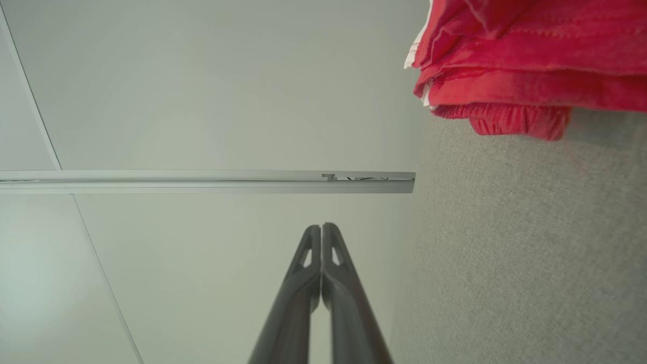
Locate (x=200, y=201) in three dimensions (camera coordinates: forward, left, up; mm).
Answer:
(770, 373, -58)

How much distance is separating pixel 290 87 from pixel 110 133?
51.3 cm

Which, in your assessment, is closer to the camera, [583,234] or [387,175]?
[583,234]

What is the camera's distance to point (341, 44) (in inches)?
25.39

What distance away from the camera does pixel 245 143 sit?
0.72 metres

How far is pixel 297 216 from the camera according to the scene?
0.79m

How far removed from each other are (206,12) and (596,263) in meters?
0.77

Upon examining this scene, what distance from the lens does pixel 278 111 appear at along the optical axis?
695 mm

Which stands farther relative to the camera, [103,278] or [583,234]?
[103,278]

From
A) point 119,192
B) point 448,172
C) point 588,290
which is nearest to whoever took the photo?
point 588,290

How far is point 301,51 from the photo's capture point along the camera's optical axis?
0.65 metres

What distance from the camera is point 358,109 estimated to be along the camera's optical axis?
2.278 feet

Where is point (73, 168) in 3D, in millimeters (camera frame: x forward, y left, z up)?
(736, 739, 41)

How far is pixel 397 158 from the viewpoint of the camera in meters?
0.74

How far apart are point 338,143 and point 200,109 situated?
1.214ft

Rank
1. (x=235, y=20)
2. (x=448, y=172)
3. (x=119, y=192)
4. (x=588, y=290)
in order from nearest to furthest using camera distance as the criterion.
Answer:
(x=588, y=290), (x=448, y=172), (x=235, y=20), (x=119, y=192)

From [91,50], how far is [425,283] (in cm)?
89.1

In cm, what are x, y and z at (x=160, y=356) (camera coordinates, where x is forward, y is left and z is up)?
(98.5, 68.0, -72.3)

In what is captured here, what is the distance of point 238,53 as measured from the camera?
649 millimetres

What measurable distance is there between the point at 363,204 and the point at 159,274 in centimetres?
72.9

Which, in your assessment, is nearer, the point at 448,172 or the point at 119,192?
the point at 448,172

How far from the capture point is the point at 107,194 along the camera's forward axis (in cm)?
74.9

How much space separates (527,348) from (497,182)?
11.5cm
